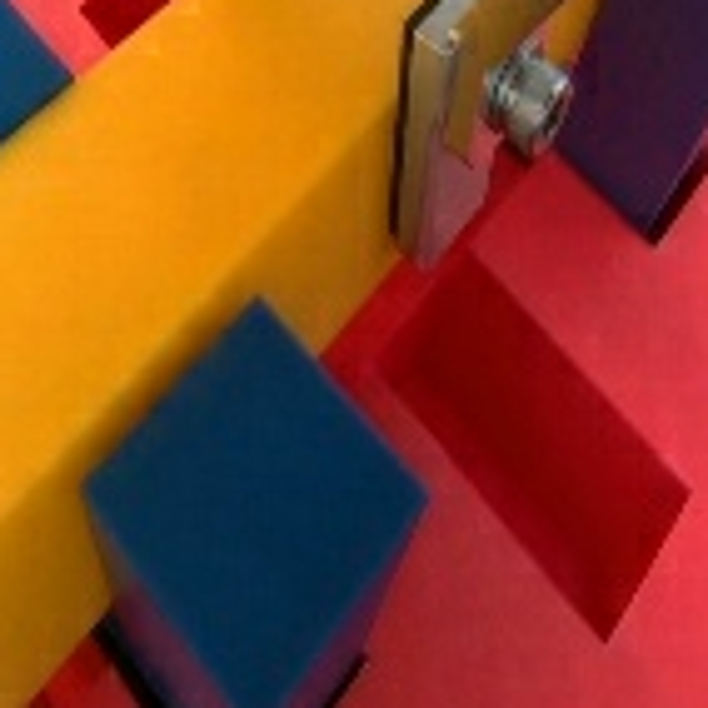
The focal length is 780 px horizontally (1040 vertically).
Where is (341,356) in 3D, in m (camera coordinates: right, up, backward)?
(-0.003, 0.000, -0.176)

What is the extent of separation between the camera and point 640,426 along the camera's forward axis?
17.1 cm

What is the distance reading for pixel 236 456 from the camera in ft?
0.314

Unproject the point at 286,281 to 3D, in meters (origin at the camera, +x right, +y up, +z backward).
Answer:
(-0.010, 0.008, -0.116)

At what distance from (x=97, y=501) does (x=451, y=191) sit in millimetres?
68

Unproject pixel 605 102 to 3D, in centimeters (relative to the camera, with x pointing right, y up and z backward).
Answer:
(5.8, 4.4, -18.0)

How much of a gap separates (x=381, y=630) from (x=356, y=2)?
84 mm

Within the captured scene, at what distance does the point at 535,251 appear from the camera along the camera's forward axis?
18.4cm

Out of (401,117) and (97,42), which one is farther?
(97,42)

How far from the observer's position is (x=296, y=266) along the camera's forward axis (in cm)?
11.6

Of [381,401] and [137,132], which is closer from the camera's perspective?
[137,132]

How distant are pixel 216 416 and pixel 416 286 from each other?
0.317ft

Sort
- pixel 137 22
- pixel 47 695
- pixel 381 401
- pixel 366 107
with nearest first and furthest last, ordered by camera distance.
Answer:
pixel 366 107 < pixel 47 695 < pixel 381 401 < pixel 137 22

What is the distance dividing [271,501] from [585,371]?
10.1 centimetres

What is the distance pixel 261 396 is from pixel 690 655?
10.1cm

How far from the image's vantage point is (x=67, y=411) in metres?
0.091

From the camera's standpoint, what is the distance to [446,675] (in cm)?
14.5

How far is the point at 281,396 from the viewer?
9.9cm

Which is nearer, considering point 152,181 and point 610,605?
point 152,181

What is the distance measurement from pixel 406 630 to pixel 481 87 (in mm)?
77

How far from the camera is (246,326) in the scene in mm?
103

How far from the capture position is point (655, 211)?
0.184m

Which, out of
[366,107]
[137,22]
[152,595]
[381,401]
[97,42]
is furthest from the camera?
[137,22]
